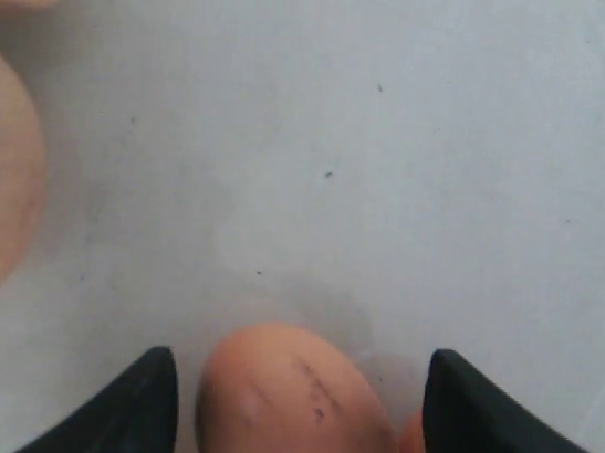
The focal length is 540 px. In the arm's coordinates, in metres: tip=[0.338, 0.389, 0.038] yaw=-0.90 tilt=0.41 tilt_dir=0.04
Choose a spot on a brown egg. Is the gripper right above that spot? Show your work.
Brown egg: at (292, 424)
Spot straight below the gripper: (304, 387)
Error right in the image ≈ -0.005 m
Error up in the image ≈ -0.004 m
Image right, in the arm's axes = (cos(yaw), sin(yaw)) = (cos(-0.90), sin(-0.90)) = (0.622, -0.783)
Image up, in the arm's axes = (-sin(yaw), cos(yaw)) = (0.783, 0.622)
Move = error right × image right + error up × image up = -0.005 × (0.622, -0.783) + (-0.004) × (0.783, 0.622) = (-0.006, 0.001) m
New position = tip + move = (0.338, 0.389) + (-0.006, 0.001) = (0.332, 0.390) m
Distance to move = √((-0.006)² + 0.001²) = 0.006 m
Lined up (within 0.02 m)? 0.006 < 0.02, so yes
